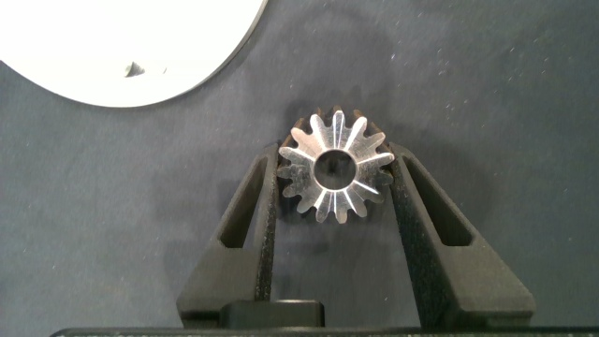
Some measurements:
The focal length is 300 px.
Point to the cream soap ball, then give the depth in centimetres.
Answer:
no cream soap ball in view
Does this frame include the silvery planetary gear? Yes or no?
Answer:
yes
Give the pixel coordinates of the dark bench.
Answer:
506,84
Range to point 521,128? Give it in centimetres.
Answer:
12
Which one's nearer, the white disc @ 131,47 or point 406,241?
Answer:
point 406,241
